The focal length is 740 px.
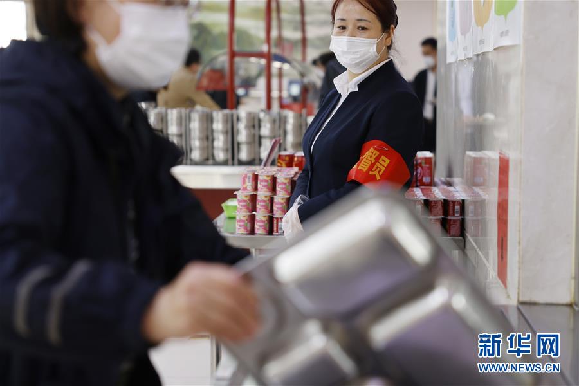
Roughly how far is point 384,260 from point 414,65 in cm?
1463

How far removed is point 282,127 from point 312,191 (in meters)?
2.20

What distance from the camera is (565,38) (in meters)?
2.16

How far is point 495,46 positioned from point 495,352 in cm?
177

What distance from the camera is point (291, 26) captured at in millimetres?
15891

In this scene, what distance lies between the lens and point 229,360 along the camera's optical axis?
65.6 inches

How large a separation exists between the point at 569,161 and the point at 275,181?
1.32 metres

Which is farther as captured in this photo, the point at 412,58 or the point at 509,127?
the point at 412,58

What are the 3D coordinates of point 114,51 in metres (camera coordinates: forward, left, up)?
(1.05, 0.25, 0.20)

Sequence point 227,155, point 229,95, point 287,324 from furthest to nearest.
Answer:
point 229,95 > point 227,155 > point 287,324

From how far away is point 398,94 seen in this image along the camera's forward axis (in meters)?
2.41

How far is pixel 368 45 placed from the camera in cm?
260

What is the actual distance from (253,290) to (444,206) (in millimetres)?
2294

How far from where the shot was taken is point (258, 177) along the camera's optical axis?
10.3ft

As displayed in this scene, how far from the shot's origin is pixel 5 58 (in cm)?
102

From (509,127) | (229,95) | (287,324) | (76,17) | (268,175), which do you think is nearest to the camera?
(287,324)

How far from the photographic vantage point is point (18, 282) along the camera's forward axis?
835mm

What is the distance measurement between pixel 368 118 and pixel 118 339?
169 cm

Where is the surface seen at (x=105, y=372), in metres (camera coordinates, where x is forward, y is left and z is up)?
(1.01, 0.25, -0.24)

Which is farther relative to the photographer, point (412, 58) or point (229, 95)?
point (412, 58)

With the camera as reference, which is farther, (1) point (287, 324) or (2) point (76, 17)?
(2) point (76, 17)

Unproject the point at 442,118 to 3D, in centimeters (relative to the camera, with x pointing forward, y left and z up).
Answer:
(502, -104, 51)

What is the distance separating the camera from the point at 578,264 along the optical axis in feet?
7.37
